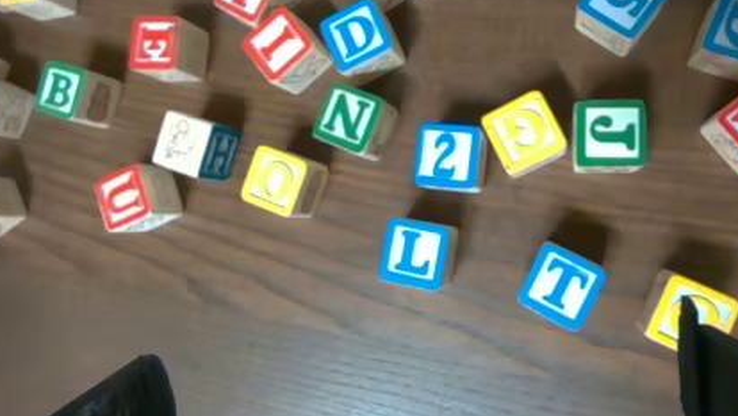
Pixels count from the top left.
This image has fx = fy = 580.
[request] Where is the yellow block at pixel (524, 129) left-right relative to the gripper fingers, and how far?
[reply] right by 0.052 m
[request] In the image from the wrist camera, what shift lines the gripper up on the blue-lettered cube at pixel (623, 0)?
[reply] right by 0.095 m and up by 0.036 m
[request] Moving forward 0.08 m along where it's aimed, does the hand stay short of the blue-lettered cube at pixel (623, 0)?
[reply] yes
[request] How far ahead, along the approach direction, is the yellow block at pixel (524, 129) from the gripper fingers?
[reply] approximately 0.180 m
